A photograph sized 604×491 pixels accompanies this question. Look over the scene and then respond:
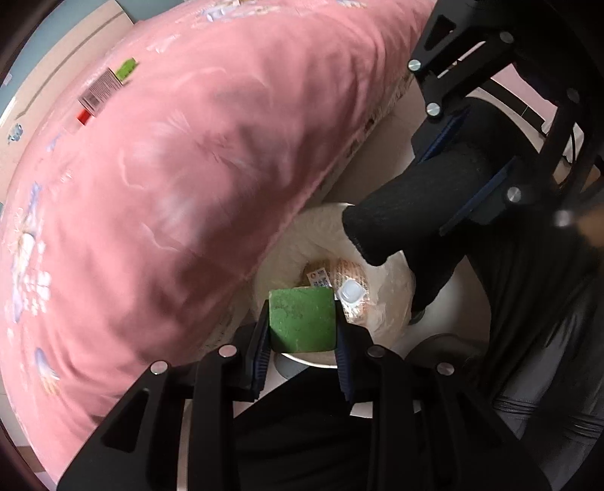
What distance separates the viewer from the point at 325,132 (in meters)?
0.215

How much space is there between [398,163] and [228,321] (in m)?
0.680

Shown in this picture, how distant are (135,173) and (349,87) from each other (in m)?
0.226

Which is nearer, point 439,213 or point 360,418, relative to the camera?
point 439,213

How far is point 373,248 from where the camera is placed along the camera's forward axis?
0.093 m

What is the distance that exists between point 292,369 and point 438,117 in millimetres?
561

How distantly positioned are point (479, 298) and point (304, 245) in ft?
1.829

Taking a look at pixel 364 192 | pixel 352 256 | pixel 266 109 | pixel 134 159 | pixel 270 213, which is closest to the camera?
pixel 134 159

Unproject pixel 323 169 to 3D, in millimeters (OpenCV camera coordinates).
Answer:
(21, -93, 252)

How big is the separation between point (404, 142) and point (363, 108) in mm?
578

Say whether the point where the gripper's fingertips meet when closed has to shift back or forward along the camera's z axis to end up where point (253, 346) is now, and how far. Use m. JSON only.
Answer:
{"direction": "back", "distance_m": 0.050}

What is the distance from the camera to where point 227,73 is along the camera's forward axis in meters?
0.140

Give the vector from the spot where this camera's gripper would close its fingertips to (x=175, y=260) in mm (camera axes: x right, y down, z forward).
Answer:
(-92, -28, 17)

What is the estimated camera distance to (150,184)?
0.429 ft

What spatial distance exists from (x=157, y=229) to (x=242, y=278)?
104mm

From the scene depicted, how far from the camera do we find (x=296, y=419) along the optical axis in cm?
22.2

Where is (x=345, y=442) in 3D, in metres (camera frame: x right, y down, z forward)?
(0.044, 0.204, 0.181)

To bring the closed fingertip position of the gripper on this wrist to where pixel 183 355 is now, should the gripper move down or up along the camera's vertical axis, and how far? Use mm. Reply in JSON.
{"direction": "down", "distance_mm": 64}

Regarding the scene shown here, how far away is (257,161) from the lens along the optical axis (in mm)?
175

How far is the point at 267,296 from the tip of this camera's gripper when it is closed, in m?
0.244

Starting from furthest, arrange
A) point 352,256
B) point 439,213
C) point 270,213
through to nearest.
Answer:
point 352,256 > point 270,213 > point 439,213

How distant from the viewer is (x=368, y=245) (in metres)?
0.093

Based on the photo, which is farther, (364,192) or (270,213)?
(364,192)

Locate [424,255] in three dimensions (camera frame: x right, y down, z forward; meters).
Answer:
(0.209, 0.008, 0.367)

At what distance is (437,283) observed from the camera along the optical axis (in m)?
0.399

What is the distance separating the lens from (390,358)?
0.071 metres
